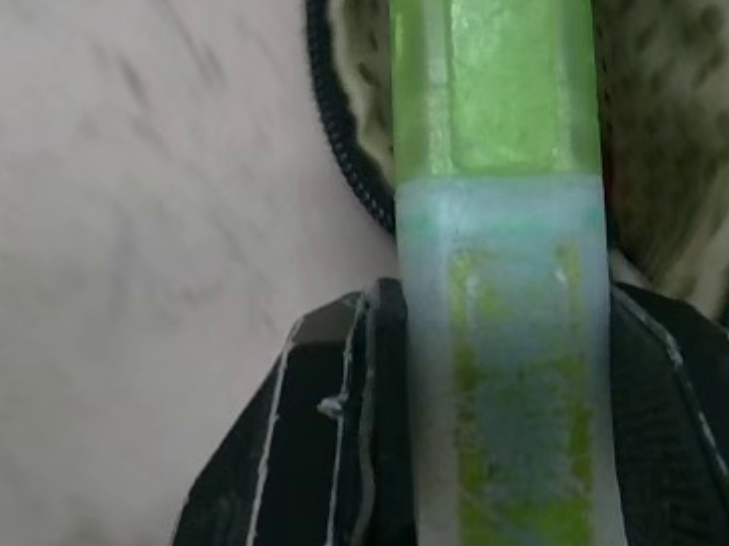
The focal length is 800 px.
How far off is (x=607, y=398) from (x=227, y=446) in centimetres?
4.3

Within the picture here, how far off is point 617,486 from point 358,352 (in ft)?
0.11

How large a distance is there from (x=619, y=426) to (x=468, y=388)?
17 millimetres

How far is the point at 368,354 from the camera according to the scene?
8.0cm

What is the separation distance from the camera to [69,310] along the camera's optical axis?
155 mm

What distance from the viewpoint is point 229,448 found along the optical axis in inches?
2.74

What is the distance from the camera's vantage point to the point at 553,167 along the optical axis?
8.9cm

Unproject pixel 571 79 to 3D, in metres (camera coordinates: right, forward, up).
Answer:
(0.024, 0.090, 0.023)

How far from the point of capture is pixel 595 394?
88 millimetres

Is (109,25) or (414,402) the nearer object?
(414,402)

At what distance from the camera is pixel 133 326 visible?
15.9 centimetres

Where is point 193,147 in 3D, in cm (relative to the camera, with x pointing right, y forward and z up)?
(-3.6, 16.9, 2.7)

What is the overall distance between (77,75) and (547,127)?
4.30 inches

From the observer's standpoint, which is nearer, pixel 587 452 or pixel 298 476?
pixel 298 476

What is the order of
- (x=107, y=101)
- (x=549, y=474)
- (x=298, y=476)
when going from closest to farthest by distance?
(x=298, y=476), (x=549, y=474), (x=107, y=101)

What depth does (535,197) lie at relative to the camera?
0.09 metres

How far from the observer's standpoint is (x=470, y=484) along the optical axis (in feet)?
0.29

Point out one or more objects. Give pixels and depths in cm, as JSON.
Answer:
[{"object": "highlighter", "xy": [493, 352], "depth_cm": 8.7}]
